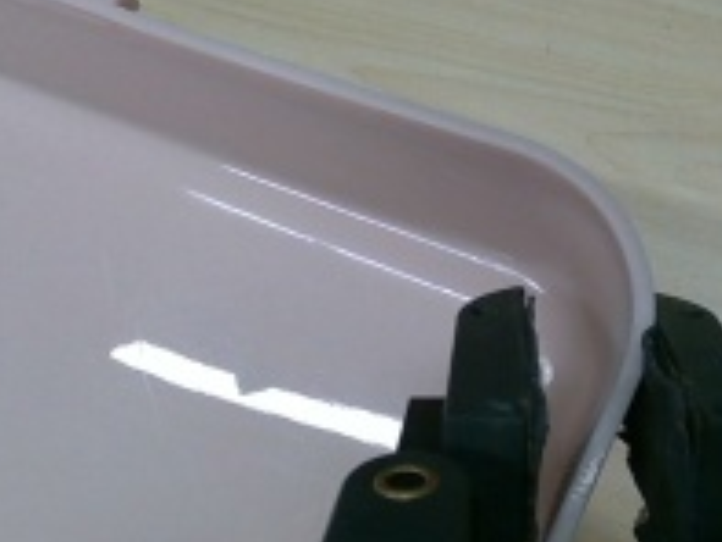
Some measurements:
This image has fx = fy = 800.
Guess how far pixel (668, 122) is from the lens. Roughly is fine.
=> Around 21 centimetres.
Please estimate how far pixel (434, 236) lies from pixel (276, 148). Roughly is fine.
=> Around 4 centimetres.
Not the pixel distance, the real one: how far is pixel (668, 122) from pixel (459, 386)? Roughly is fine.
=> Around 15 centimetres.
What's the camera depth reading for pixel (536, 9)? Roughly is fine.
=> Around 23 centimetres.
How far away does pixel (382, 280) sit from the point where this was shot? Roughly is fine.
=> Around 17 centimetres.
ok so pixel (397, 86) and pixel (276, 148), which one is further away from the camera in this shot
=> Pixel (397, 86).
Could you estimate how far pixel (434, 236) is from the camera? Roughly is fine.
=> Around 17 centimetres.
